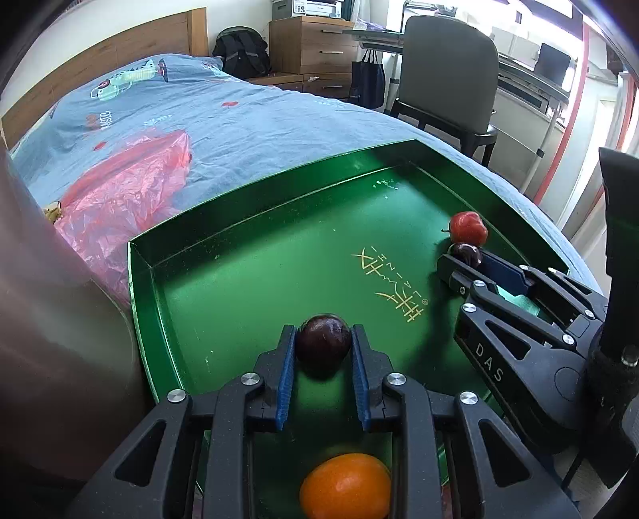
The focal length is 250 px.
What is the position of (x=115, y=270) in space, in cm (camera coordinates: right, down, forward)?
(-16.5, 0.0, 14.6)

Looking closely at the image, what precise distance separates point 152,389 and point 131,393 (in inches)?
0.45

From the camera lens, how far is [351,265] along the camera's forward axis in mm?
170

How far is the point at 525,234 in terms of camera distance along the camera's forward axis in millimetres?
172

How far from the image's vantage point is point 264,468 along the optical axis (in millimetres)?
93

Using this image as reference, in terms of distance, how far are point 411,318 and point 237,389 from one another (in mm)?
115

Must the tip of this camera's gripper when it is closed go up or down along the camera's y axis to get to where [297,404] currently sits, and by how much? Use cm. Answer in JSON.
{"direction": "down", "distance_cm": 3.6}

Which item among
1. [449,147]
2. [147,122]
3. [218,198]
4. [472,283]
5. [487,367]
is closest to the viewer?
[487,367]

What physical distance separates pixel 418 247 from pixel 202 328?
16.6 cm

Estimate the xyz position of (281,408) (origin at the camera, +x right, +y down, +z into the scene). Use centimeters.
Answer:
(-1.2, 4.4, 6.9)

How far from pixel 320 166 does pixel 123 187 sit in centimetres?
23.5

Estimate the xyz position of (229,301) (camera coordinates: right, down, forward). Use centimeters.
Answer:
(-5.9, 2.0, 15.0)

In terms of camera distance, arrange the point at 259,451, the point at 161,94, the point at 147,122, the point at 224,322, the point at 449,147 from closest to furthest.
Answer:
1. the point at 259,451
2. the point at 224,322
3. the point at 449,147
4. the point at 147,122
5. the point at 161,94

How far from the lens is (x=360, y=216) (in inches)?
7.83

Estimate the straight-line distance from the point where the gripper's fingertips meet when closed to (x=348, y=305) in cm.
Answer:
3.0

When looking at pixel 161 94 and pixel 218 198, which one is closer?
pixel 218 198

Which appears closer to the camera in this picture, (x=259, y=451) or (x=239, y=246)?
(x=259, y=451)

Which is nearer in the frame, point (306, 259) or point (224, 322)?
point (224, 322)

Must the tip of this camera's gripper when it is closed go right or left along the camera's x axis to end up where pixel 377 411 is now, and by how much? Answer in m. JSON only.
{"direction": "right", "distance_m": 0.018}

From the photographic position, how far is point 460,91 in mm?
610

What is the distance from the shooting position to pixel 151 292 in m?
0.15

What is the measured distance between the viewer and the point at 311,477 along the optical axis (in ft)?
0.24

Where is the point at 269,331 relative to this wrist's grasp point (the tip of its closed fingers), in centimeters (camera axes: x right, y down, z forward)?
(-3.0, 0.2, 0.9)

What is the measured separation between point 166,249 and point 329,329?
144 millimetres

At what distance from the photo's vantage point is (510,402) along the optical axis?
0.06 m

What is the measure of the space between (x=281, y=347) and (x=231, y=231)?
121 millimetres

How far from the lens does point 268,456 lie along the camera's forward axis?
97 millimetres
